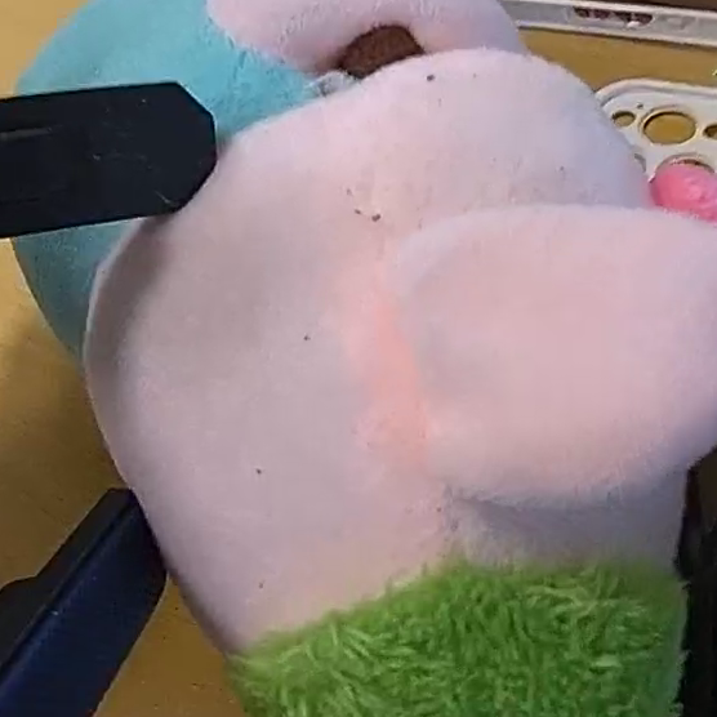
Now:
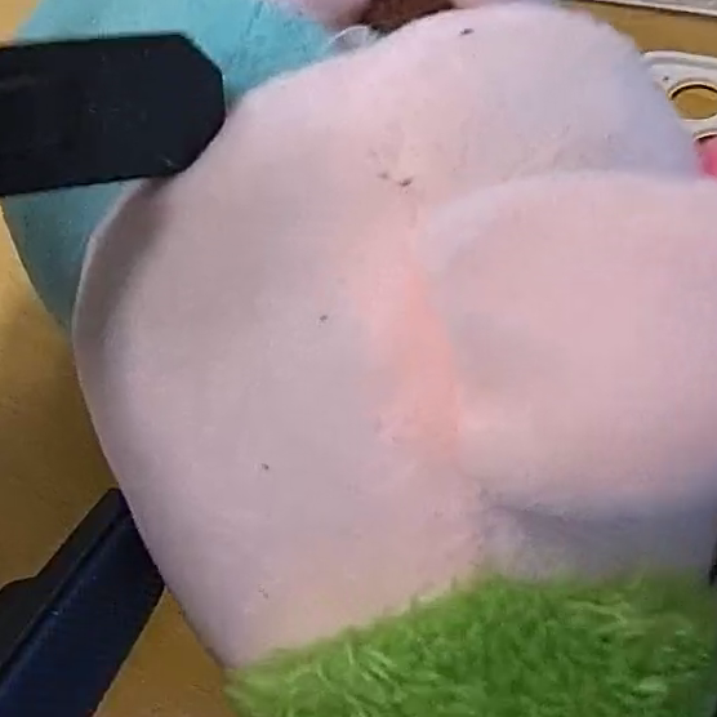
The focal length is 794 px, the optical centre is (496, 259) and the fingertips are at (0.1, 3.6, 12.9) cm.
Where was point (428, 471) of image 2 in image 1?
[398, 472]
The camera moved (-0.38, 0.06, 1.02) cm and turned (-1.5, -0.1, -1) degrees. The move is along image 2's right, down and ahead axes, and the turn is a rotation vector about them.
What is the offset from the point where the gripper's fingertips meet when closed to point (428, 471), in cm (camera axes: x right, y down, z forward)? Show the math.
Match in image 1: (398, 472)
Lens distortion: small
Corrected for the turn = (398, 472) rotated by (1.5, 0.1, 1) degrees = (397, 448)
Parallax in x = 397 - 428 = -31 px
Pixels from centre = 397 - 496 = -99 px
Depth = (focal length * move right - pixels from centre * move ahead) / parallax = (794 * (-0.38) - (-99) * 1.02) / (-31) = (-301.72 - (-100.98)) / (-31) = -200.74 / (-31) = 6.5 cm
Right of the camera = (x - centre x) * depth / focal length = (428 - 496) * 6.5 / 794 = -0.6 cm
Down from the camera = (y - centre y) * depth / focal length = (471 - 259) * 6.5 / 794 = 1.7 cm
From the fingertips = (right, down, depth) - fingertips = (-0.6, 1.7, 6.5) - (0.1, 3.6, 12.9) = (-0.7, -1.9, -6.4) cm
Is that point where the fingertips would close? no
